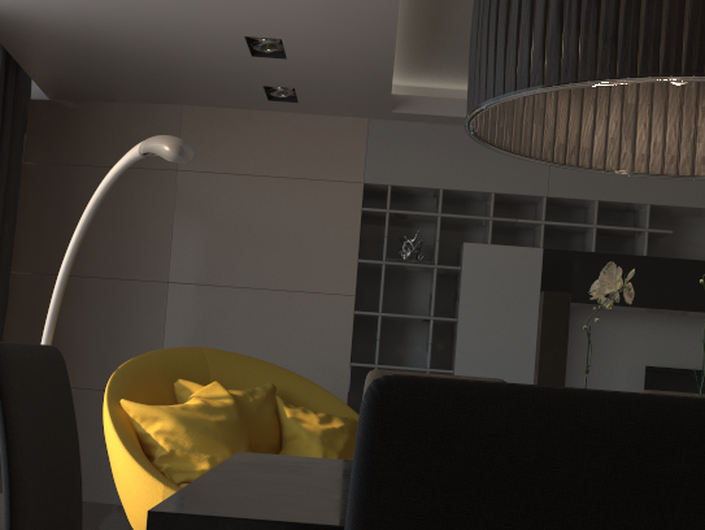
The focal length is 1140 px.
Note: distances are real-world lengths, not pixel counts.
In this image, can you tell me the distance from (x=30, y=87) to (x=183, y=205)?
1275 millimetres

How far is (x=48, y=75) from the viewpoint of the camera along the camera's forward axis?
6678 millimetres

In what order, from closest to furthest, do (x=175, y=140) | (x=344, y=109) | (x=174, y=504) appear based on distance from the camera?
(x=174, y=504), (x=175, y=140), (x=344, y=109)

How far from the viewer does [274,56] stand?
19.4 feet

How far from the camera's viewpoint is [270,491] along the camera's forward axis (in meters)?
1.79

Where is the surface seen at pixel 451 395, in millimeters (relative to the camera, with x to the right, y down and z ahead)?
(90, 119, 1038)

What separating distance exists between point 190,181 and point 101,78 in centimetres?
84

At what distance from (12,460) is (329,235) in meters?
5.30

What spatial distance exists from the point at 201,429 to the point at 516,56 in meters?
3.42

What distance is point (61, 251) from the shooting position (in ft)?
23.6

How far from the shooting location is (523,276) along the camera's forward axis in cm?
703

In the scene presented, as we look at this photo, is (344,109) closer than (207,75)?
No

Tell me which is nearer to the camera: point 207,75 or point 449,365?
point 207,75

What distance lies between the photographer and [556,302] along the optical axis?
12.6ft

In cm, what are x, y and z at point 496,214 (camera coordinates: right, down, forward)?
(93, -32, 743)

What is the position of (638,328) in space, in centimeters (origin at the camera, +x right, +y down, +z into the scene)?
(185, 41, 737)

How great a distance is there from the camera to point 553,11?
1.77 meters

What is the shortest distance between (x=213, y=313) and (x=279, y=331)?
424 millimetres

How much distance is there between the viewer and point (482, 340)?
7.00m

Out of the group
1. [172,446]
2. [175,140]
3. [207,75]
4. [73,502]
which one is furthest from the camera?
[207,75]

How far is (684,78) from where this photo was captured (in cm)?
164

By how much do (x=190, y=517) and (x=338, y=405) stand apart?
4.41 meters

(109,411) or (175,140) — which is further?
(109,411)
